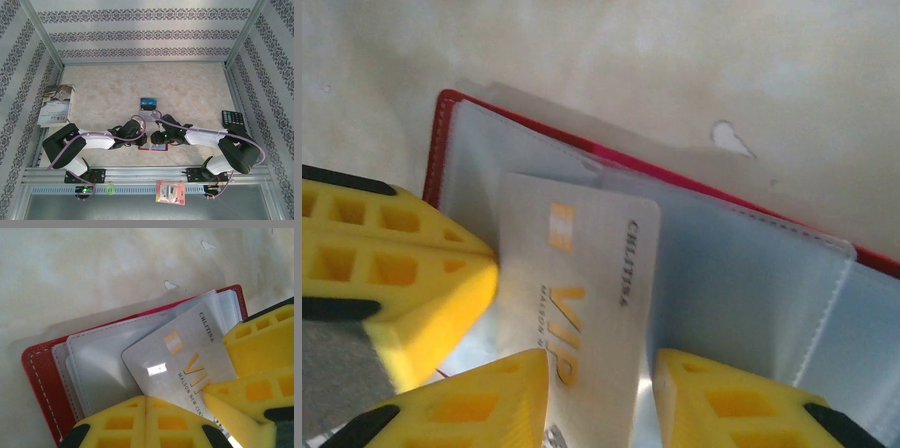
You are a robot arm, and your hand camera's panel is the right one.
**Which horizontal and vertical shift centers the end effector on the silver card at [591, 270]?
A) left: 0.3 cm, up: 2.7 cm B) left: 0.3 cm, down: 2.7 cm**
A)

